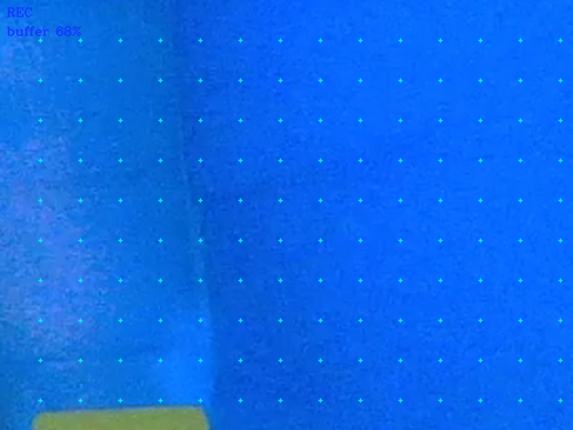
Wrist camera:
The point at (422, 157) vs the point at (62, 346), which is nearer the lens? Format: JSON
{"value": "point at (422, 157)"}

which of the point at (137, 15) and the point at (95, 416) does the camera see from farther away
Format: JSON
{"value": "point at (137, 15)"}

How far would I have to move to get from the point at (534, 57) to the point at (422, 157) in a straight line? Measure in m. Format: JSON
{"value_m": 0.020}

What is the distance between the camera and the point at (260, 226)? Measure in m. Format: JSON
{"value_m": 0.140}

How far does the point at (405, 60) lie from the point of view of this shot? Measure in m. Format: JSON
{"value_m": 0.106}

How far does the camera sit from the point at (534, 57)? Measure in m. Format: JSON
{"value_m": 0.090}

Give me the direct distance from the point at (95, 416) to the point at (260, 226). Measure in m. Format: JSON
{"value_m": 0.057}

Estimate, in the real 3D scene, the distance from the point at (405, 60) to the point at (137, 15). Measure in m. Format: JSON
{"value_m": 0.067}

